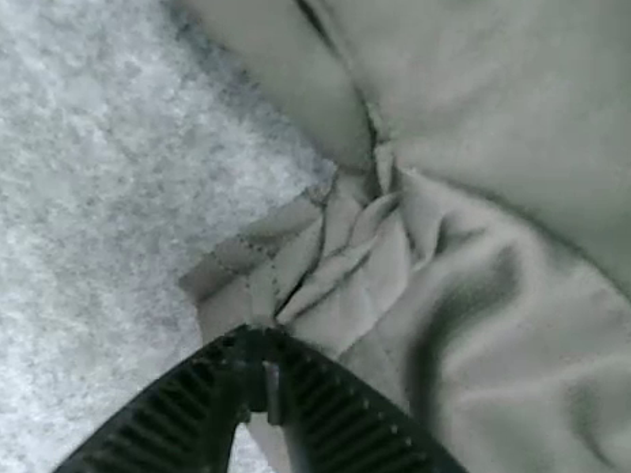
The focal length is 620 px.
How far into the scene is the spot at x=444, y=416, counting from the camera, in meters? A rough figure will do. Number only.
0.14
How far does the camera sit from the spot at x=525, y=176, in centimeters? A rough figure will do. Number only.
11
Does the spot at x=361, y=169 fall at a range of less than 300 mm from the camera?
Yes
